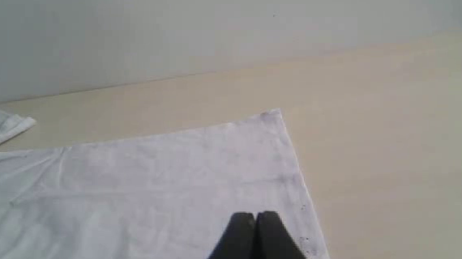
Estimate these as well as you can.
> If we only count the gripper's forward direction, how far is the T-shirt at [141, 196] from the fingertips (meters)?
Around 0.268 meters forward.
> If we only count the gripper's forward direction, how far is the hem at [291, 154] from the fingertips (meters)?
Around 0.309 meters forward.
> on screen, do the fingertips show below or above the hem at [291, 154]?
The fingertips appear below the hem at [291, 154] in the picture.
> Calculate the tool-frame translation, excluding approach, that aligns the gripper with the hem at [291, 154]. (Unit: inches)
It's 1.8 inches right and 4.2 inches down in the gripper's frame.
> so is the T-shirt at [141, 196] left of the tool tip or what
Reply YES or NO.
YES
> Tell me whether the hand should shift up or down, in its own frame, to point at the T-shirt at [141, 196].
Go down.
